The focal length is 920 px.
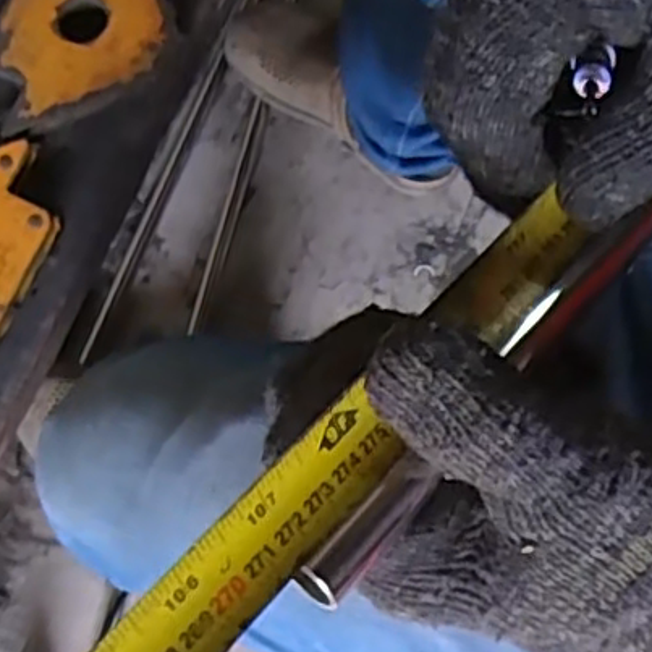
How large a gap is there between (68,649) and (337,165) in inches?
20.90

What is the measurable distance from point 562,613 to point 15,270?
358 mm

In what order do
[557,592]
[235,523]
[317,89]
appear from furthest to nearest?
[317,89]
[557,592]
[235,523]

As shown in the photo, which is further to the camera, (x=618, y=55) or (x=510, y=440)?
(x=618, y=55)

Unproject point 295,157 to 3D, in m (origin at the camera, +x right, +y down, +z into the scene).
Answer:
(-0.031, -0.171, 0.925)

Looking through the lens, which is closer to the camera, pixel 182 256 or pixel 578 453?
pixel 578 453

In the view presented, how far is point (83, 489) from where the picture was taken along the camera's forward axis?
384 millimetres

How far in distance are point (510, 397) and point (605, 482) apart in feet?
0.109

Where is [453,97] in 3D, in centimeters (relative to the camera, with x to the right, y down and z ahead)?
(3.3, -5.9, 23.7)

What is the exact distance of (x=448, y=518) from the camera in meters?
0.238

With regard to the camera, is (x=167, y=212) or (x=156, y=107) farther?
(x=167, y=212)

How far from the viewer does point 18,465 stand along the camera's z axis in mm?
882

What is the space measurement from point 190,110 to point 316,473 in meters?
0.763

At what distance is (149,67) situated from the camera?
0.509m

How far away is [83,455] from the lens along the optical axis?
1.258 ft

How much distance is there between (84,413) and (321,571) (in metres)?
0.202

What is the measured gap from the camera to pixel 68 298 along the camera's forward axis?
1.696ft

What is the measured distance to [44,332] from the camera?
1.681 feet

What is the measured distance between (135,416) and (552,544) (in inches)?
7.99

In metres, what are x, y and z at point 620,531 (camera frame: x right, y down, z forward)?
(0.072, 0.050, 0.230)

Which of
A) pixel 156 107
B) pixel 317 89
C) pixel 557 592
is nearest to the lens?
pixel 557 592

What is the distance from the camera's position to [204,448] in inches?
14.41

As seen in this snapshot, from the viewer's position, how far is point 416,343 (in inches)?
8.33
